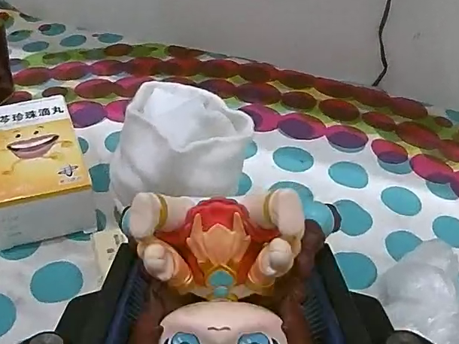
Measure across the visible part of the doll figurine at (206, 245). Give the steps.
Real size ≈ 3.7 cm
Opposite edges: (138, 248), (301, 243)
Apparent size = √((301 - 138)² + (248 - 243)²) = 163 px
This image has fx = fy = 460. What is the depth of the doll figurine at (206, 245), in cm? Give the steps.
Depth = focal length · real size / apparent size = 460 · 3.7 / 163 = 10.4 cm
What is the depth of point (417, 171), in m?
0.269
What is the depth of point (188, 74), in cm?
35.7
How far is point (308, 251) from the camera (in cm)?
10.5
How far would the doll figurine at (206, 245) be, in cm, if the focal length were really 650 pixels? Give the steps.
Depth = focal length · real size / apparent size = 650 · 3.7 / 163 = 14.8 cm
